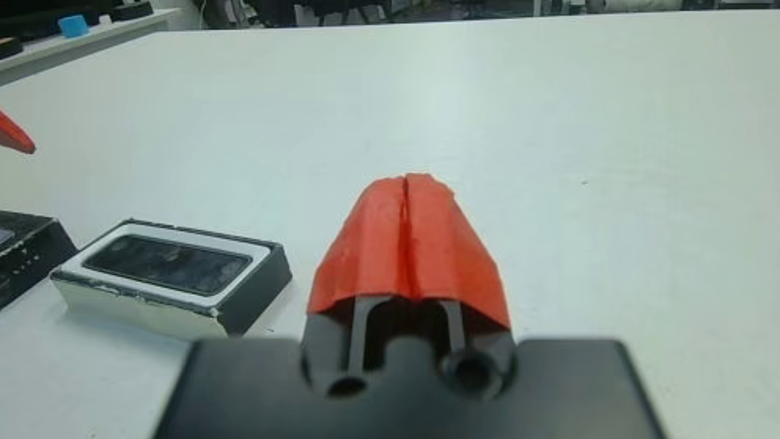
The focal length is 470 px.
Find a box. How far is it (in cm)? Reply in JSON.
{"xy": [178, 282], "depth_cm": 20.9}
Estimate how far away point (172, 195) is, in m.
0.33
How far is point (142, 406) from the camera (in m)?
0.18
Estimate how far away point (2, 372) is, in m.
0.21
